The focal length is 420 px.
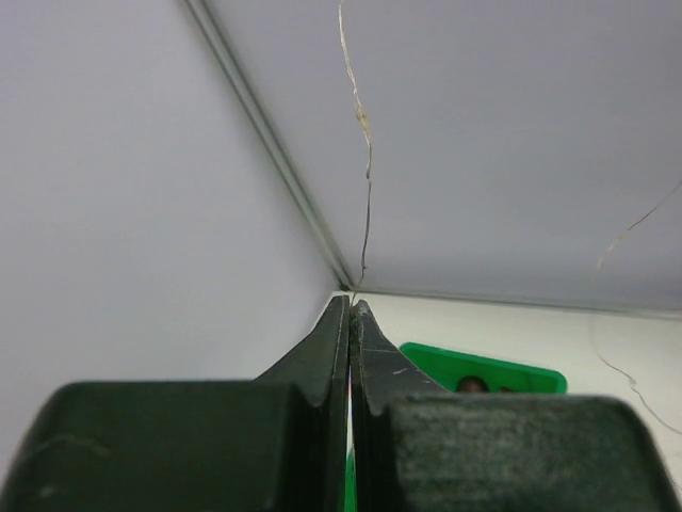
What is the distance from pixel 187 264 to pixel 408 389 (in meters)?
0.651

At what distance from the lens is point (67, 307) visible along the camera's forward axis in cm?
49.7

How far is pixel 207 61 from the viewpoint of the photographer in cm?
65.5

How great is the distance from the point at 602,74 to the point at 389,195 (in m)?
0.361

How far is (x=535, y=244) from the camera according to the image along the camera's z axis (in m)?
0.685

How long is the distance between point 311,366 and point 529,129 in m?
0.566

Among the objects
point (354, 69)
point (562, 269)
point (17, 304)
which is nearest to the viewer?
point (17, 304)

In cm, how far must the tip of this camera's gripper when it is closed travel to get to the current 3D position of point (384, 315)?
68.6

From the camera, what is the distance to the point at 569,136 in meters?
0.538

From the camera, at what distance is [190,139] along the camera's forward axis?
0.635 m

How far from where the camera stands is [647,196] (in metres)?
0.554

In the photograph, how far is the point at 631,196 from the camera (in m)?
0.563

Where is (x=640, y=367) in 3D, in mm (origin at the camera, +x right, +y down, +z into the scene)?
(408, 153, 570)

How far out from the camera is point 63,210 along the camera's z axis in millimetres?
493

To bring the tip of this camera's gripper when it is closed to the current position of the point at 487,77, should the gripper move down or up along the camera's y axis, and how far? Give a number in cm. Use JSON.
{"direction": "up", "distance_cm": 24.9}

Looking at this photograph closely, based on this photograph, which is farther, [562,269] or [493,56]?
[562,269]

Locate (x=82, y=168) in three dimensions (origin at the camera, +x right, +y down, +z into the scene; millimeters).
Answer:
(-326, -109, 509)

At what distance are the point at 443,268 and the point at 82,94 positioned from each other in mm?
642

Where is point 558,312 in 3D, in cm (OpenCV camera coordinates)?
(35.0, 9.1, 68.2)

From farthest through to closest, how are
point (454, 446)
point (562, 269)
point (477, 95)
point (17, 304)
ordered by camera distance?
point (562, 269) → point (477, 95) → point (17, 304) → point (454, 446)

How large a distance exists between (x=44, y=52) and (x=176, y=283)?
1.064 ft

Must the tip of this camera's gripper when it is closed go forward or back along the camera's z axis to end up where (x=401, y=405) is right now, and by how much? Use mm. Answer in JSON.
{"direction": "back", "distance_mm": 116}

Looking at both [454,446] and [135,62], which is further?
[135,62]

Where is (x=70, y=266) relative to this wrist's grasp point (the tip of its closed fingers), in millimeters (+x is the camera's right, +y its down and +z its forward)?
(-335, -8, 351)

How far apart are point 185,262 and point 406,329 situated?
0.405 m

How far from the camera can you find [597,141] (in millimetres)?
529
